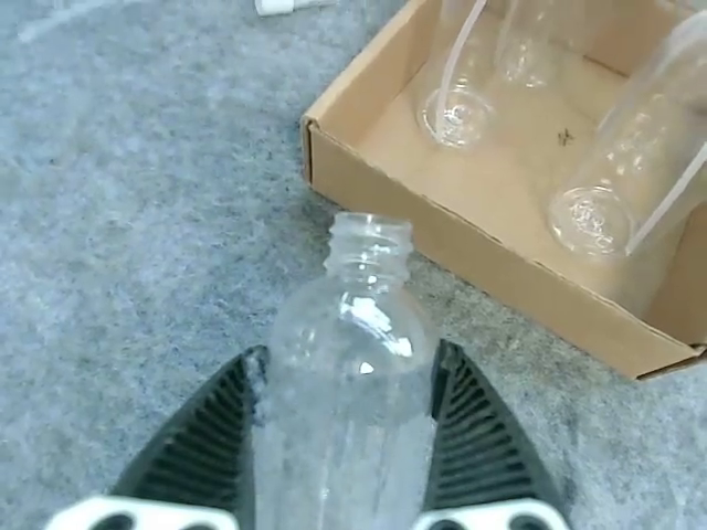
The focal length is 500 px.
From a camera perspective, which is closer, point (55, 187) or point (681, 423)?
point (681, 423)

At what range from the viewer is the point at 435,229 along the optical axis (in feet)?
0.581

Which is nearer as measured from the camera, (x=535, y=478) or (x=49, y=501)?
(x=535, y=478)

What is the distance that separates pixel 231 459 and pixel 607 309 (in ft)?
0.400

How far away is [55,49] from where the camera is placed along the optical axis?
0.230m

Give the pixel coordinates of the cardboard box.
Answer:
(475,236)

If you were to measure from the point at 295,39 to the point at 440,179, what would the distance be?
103mm

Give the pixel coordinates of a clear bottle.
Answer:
(351, 332)

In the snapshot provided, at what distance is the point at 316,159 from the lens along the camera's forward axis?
186 millimetres

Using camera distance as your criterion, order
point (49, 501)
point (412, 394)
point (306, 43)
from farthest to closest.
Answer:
point (306, 43), point (49, 501), point (412, 394)

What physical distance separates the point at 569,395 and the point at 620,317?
3.9cm

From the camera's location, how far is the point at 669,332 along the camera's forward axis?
0.171 m

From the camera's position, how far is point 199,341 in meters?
0.179

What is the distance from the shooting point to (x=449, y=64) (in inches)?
9.33

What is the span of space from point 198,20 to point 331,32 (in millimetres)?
65

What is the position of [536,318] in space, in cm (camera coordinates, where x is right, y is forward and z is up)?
(6.4, 18.9, -2.0)

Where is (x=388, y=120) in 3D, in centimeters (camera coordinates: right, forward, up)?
(1.0, 22.5, 6.5)

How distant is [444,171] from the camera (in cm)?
21.6

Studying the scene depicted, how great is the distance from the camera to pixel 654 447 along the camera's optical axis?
17.5 cm
